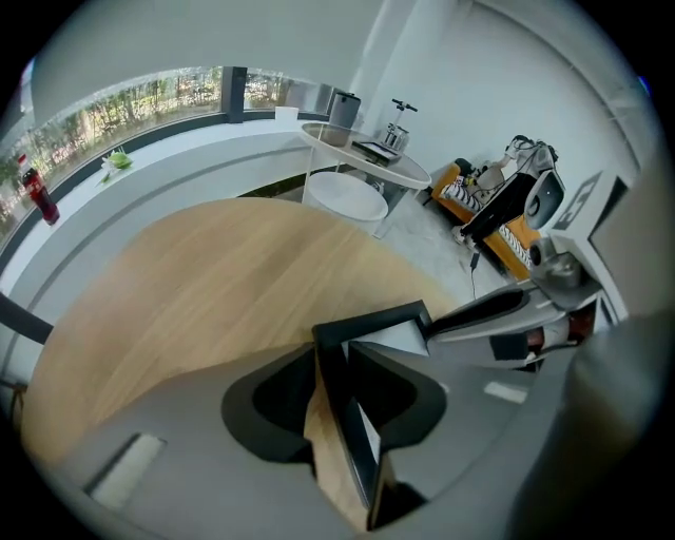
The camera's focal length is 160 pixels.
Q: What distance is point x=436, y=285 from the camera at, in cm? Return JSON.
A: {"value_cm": 19.2}
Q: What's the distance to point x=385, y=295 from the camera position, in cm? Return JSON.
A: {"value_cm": 16.0}
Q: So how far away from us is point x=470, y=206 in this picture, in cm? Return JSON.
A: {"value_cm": 123.4}
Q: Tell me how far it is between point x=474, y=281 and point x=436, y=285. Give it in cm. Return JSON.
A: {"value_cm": 141.8}
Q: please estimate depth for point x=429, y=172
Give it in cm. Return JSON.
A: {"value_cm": 179.1}
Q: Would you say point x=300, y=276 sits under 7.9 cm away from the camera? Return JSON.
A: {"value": false}
